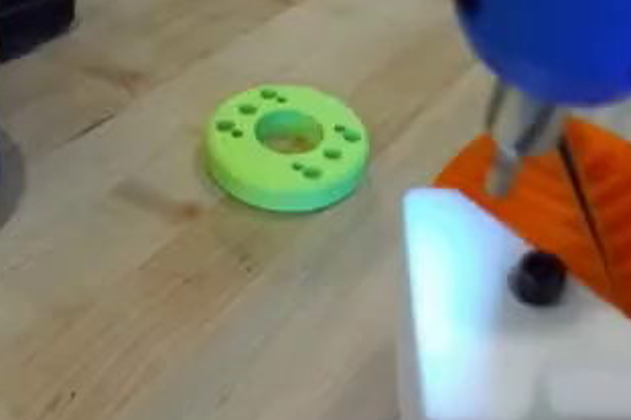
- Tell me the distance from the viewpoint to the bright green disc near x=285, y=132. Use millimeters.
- 421 mm
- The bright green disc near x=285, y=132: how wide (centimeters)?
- 8.7 cm
